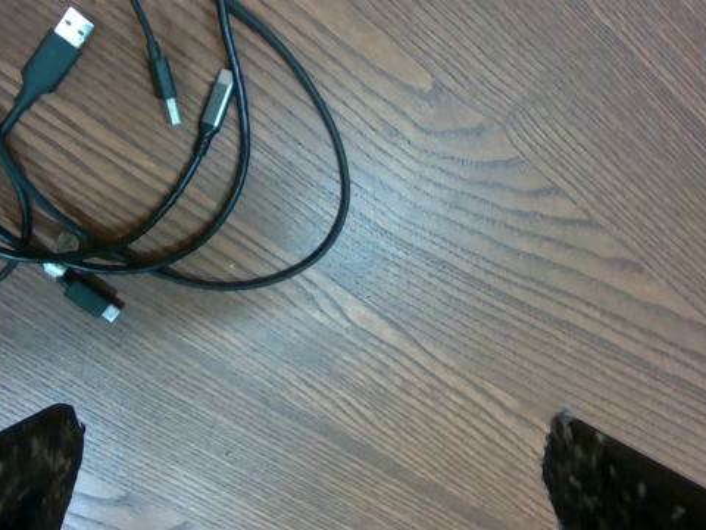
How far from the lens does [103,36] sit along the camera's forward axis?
21.6 centimetres

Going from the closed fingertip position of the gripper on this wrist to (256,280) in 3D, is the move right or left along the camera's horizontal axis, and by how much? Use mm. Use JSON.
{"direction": "left", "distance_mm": 44}

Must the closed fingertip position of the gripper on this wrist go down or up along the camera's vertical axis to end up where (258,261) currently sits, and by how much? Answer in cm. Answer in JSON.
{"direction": "up", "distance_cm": 3.6}

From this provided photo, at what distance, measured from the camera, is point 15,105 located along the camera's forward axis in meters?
0.21

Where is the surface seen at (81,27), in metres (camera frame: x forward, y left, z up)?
(0.207, 0.123, 0.108)

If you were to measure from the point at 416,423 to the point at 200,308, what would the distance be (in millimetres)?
149

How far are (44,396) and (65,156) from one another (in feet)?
0.41

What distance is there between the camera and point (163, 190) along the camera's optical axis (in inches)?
9.22

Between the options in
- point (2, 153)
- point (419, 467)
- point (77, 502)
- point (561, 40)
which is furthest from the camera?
point (419, 467)

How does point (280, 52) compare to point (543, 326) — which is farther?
point (543, 326)

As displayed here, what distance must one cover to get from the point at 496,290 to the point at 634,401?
139 millimetres

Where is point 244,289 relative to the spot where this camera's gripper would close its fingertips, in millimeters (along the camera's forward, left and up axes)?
(158, 50, 21)

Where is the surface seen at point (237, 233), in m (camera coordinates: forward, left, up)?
(0.248, 0.061, 0.017)

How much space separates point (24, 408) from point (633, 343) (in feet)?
1.21

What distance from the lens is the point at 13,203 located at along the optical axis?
217 millimetres

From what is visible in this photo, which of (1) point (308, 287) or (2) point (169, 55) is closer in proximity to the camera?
(2) point (169, 55)

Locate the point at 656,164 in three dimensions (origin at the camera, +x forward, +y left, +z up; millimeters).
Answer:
(311, -189, 63)

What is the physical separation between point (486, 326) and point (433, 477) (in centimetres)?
10.3

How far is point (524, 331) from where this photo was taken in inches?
12.04

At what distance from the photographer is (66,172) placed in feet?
0.72

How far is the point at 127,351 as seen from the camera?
24.3 centimetres

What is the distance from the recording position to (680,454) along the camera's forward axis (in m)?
0.36

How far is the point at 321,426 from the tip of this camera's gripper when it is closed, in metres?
0.20

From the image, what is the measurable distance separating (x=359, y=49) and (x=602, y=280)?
0.682ft

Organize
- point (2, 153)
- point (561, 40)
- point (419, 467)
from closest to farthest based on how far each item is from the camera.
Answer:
point (2, 153) → point (561, 40) → point (419, 467)

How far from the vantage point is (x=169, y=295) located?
0.24 meters
